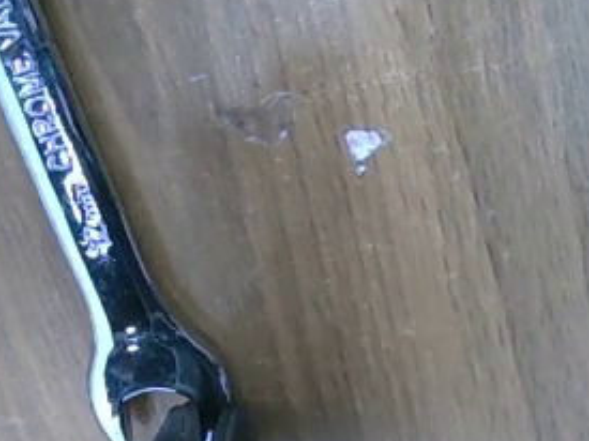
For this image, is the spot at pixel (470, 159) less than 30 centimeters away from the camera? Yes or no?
yes
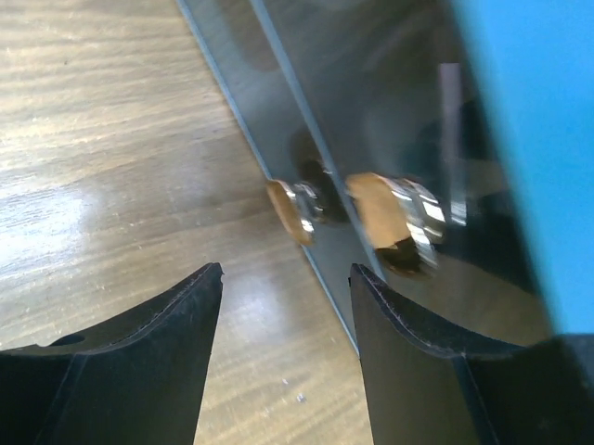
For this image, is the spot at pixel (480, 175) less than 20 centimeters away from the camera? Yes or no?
yes
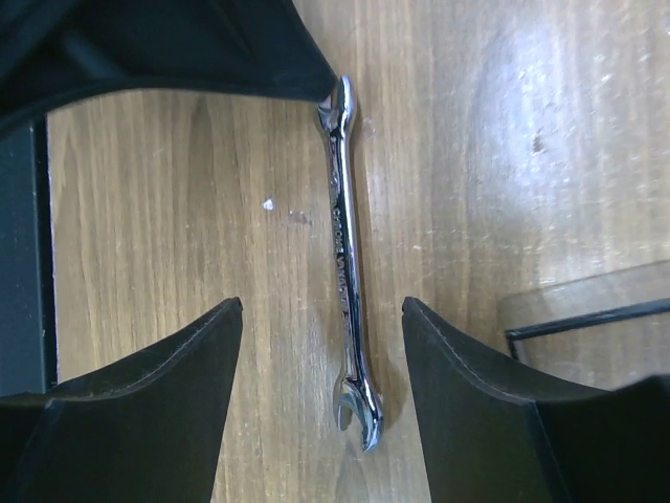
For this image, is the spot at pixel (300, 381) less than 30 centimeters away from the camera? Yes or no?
yes
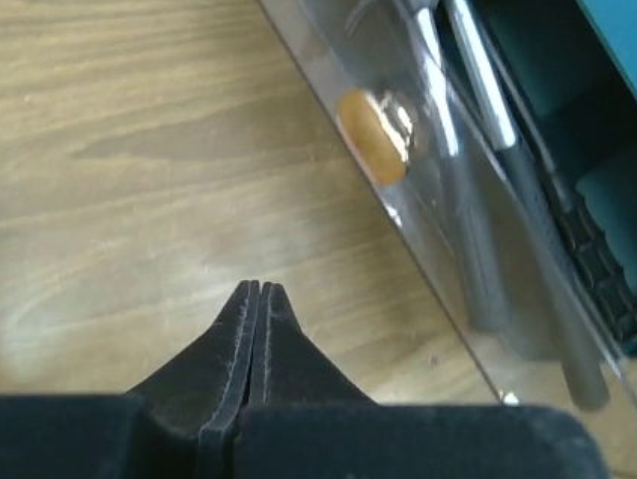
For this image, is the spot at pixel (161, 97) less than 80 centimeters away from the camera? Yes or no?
yes
